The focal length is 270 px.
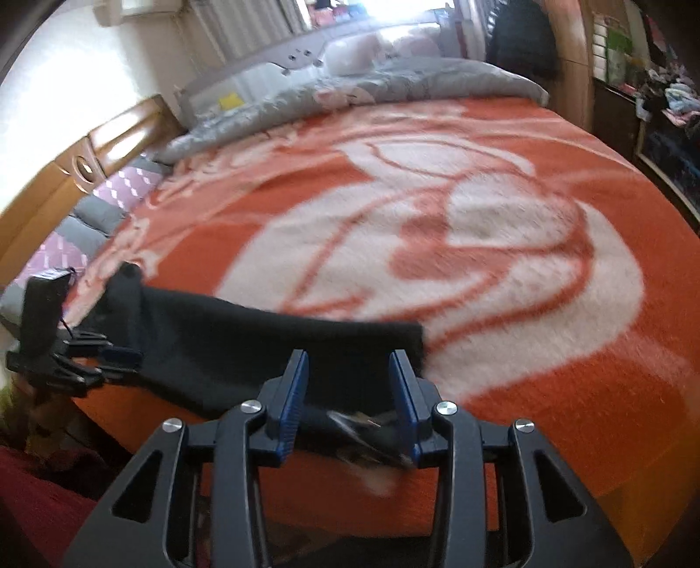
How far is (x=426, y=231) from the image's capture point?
30.9 cm

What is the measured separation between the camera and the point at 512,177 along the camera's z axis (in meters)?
0.341

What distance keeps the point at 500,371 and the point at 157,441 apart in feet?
0.699

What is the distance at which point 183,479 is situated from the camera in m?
0.049

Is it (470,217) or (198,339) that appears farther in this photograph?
(470,217)

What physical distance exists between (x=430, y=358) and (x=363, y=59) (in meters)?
1.783

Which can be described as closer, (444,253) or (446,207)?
(444,253)

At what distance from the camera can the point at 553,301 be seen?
195 millimetres

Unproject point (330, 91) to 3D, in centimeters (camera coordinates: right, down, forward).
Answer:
(-6.4, -76.4, 83.7)

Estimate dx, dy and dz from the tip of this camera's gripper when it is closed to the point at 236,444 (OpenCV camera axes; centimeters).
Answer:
(-3.2, 0.7, -6.8)

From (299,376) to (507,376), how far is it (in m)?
0.161

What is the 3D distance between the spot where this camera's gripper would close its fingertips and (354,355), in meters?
0.074

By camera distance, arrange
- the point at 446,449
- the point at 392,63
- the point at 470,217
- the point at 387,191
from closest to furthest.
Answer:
the point at 446,449
the point at 470,217
the point at 387,191
the point at 392,63

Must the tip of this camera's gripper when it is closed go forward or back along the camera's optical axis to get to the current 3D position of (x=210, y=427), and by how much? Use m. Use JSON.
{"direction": "back", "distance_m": 0.058}

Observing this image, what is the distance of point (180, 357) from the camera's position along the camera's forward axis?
25.4cm

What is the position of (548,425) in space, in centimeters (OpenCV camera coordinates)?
(14.5, 9.9, 13.4)

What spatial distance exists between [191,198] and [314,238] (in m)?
0.596

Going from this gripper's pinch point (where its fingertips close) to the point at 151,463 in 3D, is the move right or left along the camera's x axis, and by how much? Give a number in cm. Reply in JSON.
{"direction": "left", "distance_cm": 5.7}

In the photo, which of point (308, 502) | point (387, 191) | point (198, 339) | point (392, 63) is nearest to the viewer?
point (308, 502)

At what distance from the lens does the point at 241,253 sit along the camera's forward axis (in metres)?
0.396

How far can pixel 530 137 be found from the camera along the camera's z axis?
0.423 metres

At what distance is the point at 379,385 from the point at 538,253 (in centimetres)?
22.1

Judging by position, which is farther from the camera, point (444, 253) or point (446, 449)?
point (444, 253)

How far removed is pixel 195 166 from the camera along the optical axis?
3.364 ft

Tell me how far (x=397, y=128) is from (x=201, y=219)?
0.537m

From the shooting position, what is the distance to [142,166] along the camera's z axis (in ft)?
3.641

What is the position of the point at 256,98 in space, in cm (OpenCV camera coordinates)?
(-63.1, -131.8, 144.9)
